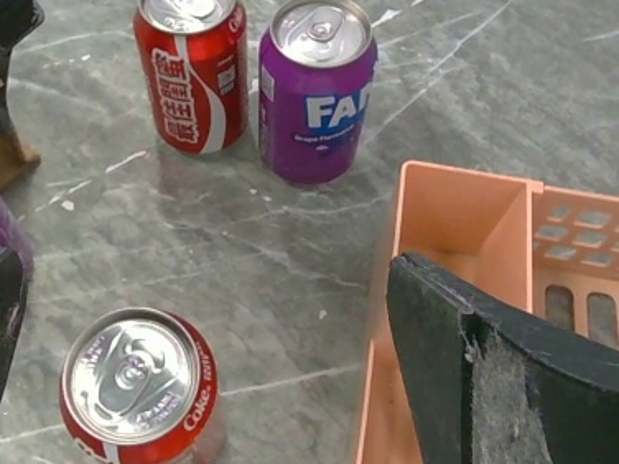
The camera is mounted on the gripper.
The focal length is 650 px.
viewer distance to the red can located at (x=190, y=23) = 0.35 m
end effector tip to the purple can located at (x=318, y=53) distance = 0.21 m
the red can located at (x=190, y=23) left/right of gripper = left
